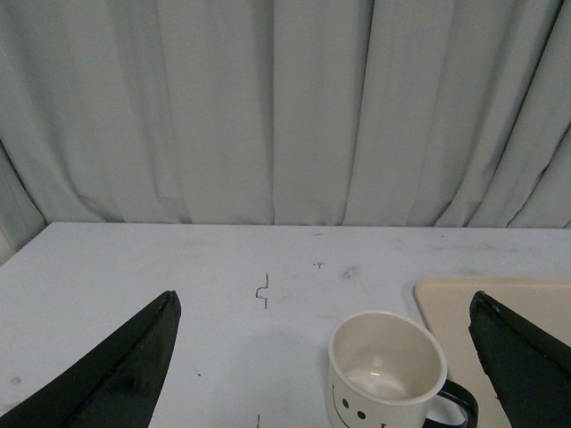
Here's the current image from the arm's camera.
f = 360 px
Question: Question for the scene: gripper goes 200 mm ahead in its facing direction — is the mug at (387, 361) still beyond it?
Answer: no

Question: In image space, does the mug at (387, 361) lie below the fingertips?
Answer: Yes.

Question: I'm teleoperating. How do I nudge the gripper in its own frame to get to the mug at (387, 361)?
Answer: Move the gripper 98 mm to the right, 243 mm down and 167 mm forward.

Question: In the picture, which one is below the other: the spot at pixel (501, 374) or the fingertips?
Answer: In the picture, the spot at pixel (501, 374) is below the fingertips.

